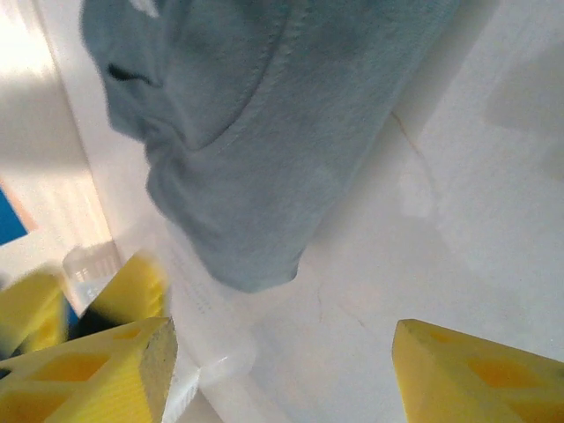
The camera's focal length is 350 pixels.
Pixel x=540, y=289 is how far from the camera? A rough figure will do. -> 12 cm
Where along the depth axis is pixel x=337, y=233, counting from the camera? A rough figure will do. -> 19 cm
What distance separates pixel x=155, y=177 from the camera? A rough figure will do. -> 19 cm
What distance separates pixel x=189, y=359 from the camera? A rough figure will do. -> 66 cm
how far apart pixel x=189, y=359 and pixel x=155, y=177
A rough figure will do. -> 57 cm
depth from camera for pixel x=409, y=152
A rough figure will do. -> 14 cm
